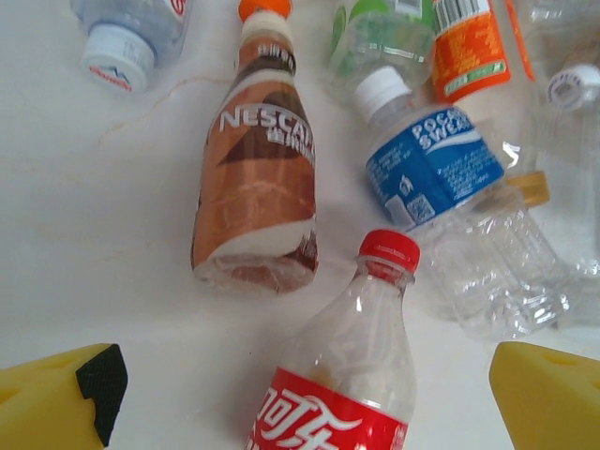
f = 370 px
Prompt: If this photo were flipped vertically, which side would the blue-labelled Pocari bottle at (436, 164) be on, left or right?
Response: right

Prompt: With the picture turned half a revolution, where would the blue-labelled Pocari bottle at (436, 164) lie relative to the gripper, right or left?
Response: left

